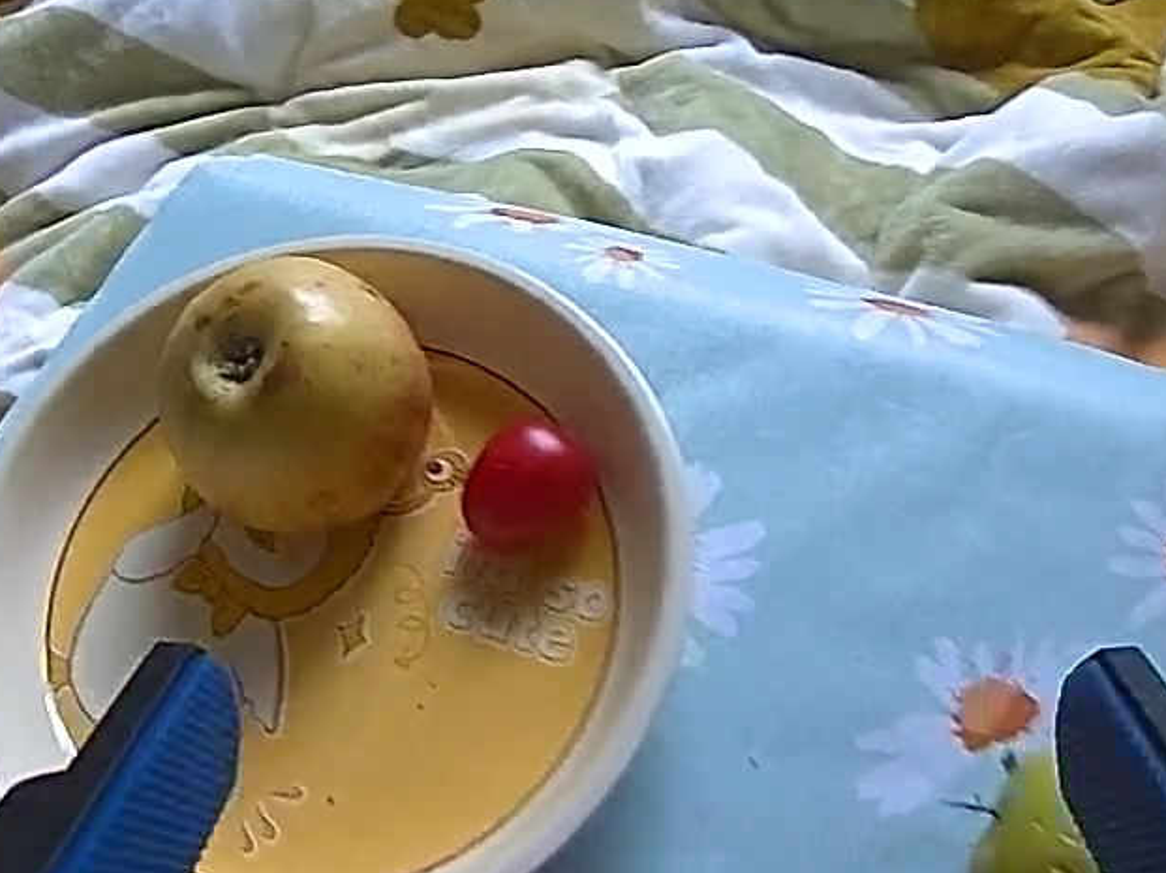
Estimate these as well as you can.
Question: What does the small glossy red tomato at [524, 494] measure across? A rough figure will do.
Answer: Around 3 cm, I'd say.

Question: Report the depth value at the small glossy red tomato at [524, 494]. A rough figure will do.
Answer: About 28 cm.

